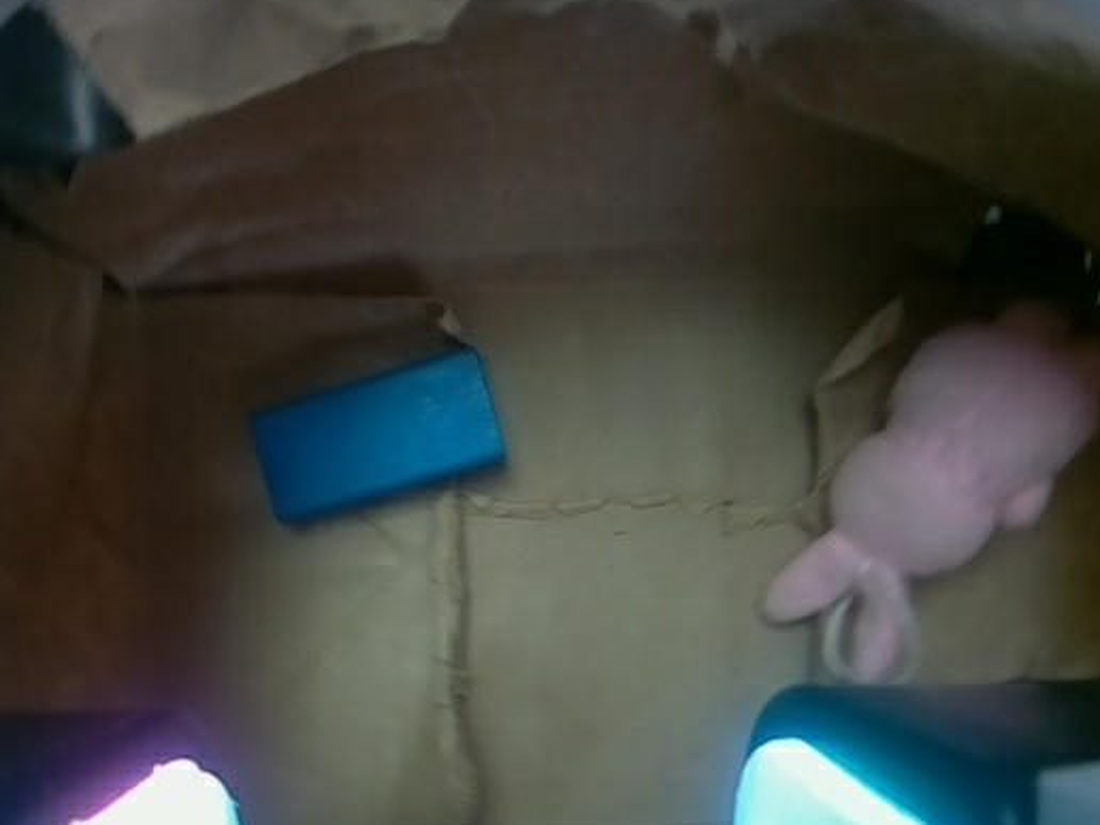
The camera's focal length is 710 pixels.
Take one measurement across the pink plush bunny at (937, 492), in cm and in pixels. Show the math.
Actual size ≈ 9.6 cm
Opposite edges: (855, 616), (1056, 315)
Size in the image = √((1056 - 855)² + (616 - 315)²) = 362 px
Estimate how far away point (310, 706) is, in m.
0.211
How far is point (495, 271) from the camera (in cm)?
21.1
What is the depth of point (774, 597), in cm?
20.6
